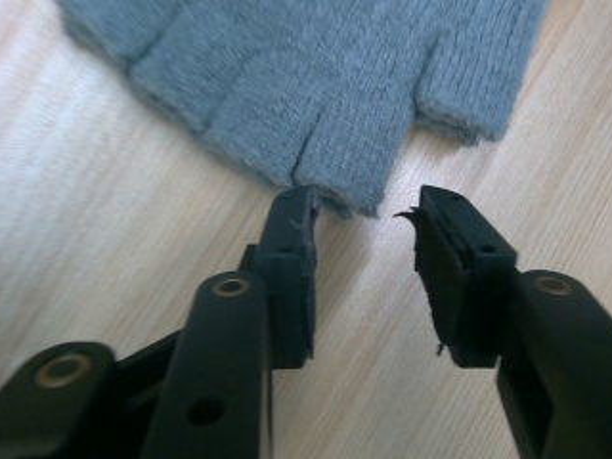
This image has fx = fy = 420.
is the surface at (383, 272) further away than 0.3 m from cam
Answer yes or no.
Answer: No.
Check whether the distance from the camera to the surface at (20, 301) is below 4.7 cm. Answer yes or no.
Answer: No.
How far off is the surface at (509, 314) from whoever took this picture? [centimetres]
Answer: Somewhere near 7.5 cm.
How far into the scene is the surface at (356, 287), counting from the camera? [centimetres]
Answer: It's about 12.8 cm away.
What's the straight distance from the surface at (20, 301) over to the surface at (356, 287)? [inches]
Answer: Around 3.6 in.
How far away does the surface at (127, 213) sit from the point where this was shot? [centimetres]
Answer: It's roughly 11.8 cm from the lens.
